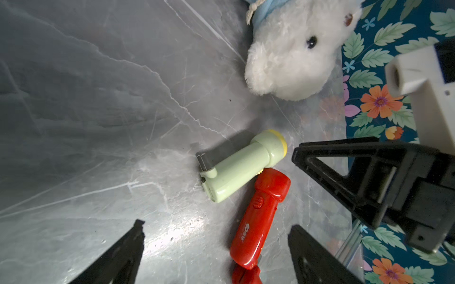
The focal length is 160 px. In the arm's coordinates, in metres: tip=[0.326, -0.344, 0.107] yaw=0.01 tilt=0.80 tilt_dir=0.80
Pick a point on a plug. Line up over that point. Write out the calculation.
Plug: at (203, 160)
Going straight down, the gripper lands at: (170, 199)
Offset right in the picture ≈ 0.031 m
Offset up in the picture ≈ 0.039 m
Picture right, in the arm's axes = (cos(yaw), sin(yaw)) = (cos(0.01), sin(0.01)) = (1.000, 0.010)
Picture up, in the arm's axes = (-sin(yaw), cos(yaw)) = (-0.010, 1.000)
Move = offset right × picture right + offset up × picture up = 0.031 × (1.000, 0.010) + 0.039 × (-0.010, 1.000) = (0.031, 0.039) m
Target = tip + move = (0.326, -0.344) + (0.031, 0.039) = (0.357, -0.305) m
Distance to move = √(0.031² + 0.039²) = 0.050 m
Already lined up (within 0.02 m)? 0.050 ≥ 0.02, so no
